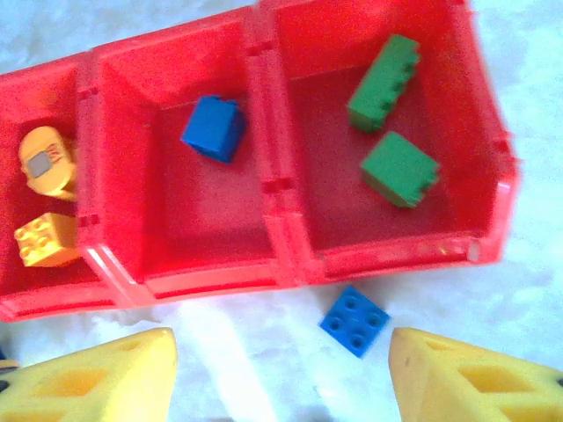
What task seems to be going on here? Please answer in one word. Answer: Sorting
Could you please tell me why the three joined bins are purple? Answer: The three joined bins are actually red, not purple.
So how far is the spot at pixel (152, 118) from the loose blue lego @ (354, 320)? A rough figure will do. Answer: 224 mm
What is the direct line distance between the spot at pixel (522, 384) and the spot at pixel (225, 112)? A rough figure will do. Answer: 240 mm
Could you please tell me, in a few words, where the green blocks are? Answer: In the right-hand red bin
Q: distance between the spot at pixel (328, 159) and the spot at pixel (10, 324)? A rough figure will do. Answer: 314 mm
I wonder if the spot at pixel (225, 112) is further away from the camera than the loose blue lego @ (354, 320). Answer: Yes
